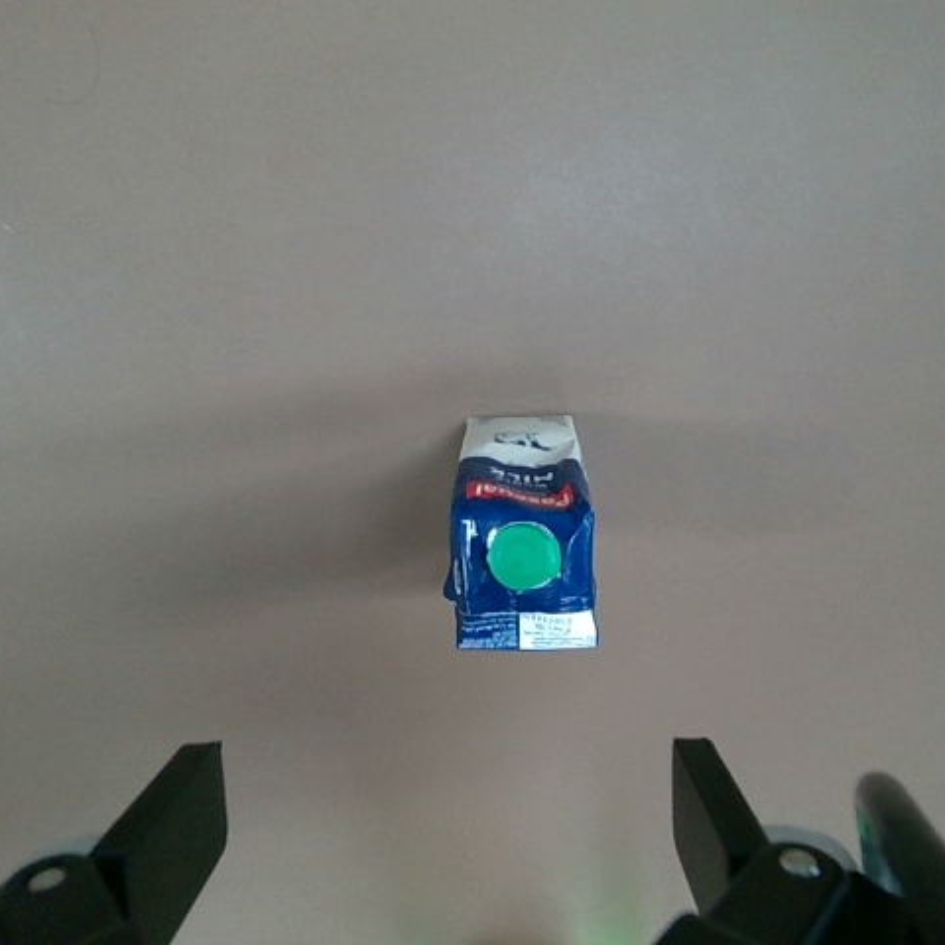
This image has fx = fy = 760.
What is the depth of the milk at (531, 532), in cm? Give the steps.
True size ≈ 6.8 cm
Endpoints: (451, 532), (593, 532)
Apparent size = 593 - 451 = 142 px
Distance from the camera = focal length * true size / apparent size = 760 * 6.8 / 142 = 36.4 cm
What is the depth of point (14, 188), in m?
0.507
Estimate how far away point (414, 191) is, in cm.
50.7
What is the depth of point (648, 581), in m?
0.575
